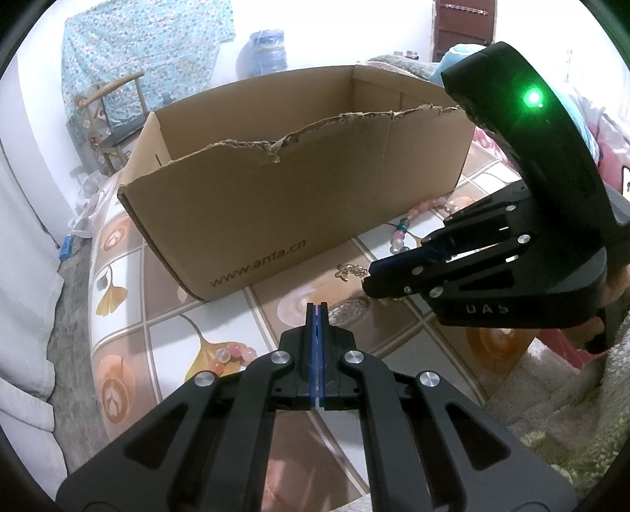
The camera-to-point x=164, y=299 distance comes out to 0.176 metres.
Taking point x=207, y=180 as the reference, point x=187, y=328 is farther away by 0.053 metres.
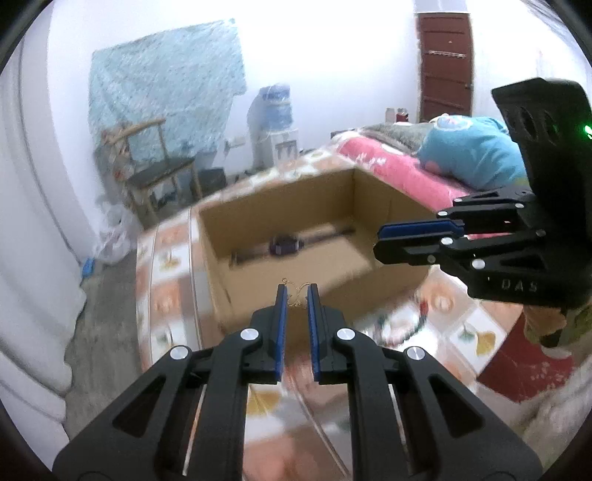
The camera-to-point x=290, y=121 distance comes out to 1.819 metres.
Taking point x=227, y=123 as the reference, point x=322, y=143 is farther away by 0.540 metres.
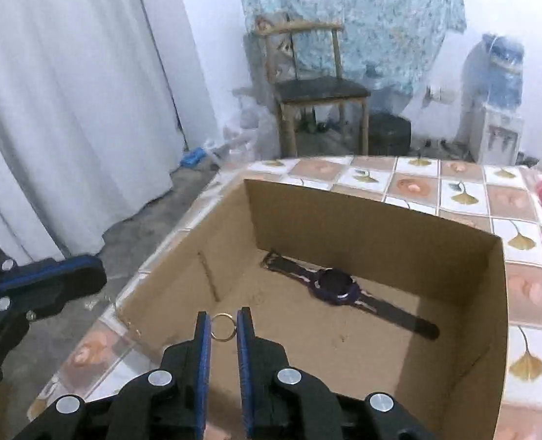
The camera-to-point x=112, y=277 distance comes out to 1.078 metres.
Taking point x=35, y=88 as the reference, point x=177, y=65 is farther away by 0.632 metres.
